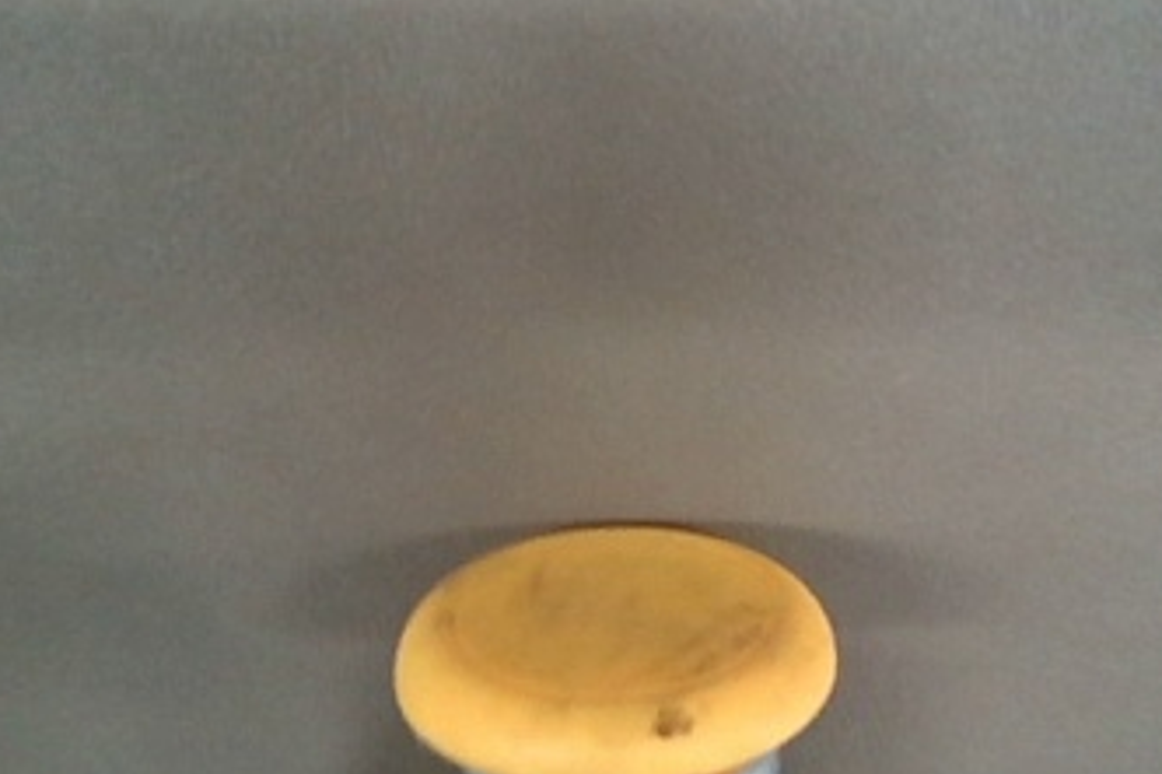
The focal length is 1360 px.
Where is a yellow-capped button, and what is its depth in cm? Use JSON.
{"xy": [621, 660], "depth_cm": 11.6}
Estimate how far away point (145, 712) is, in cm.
14.3
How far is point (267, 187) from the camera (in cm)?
12.2
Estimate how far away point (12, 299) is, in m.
0.126
